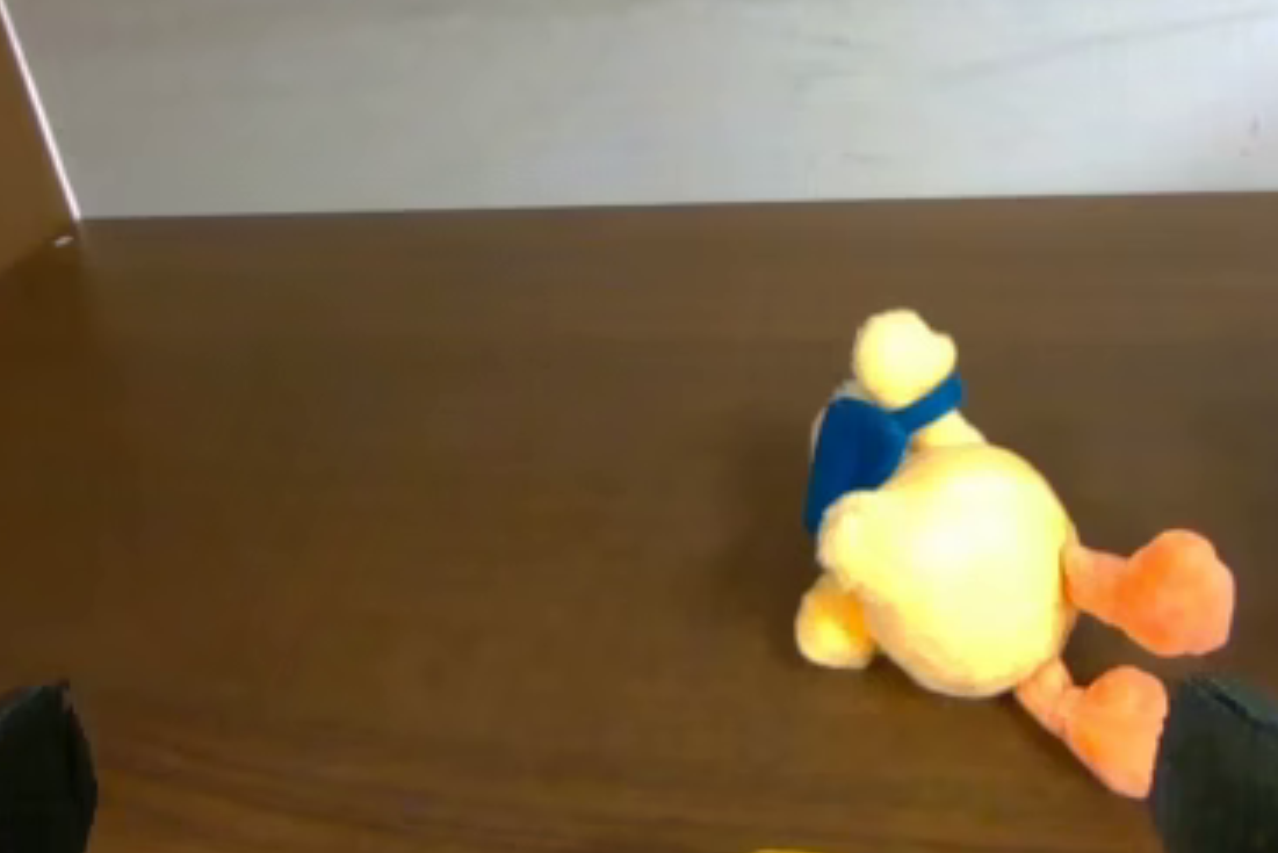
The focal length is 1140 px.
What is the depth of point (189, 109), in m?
0.694
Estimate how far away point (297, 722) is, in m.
0.339
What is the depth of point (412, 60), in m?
0.644
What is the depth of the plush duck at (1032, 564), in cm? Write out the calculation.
True size: about 12.0 cm
Edge pixels: (814, 464), (1213, 647)
Size in pixels = sqrt((1213 - 814)^2 + (647 - 464)^2) = 439 px
Distance = focal length * true size / size in pixels = 1140 * 12.0 / 439 = 31.2 cm
